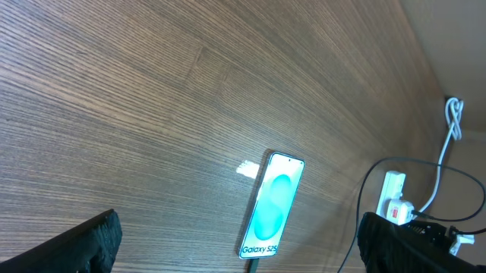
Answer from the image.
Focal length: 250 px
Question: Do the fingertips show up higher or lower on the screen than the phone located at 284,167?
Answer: lower

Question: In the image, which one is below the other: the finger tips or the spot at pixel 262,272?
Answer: the spot at pixel 262,272

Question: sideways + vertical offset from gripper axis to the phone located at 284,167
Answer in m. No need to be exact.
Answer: right 0.06; down 0.11

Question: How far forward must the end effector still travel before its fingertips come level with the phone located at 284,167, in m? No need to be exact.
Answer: 0.21

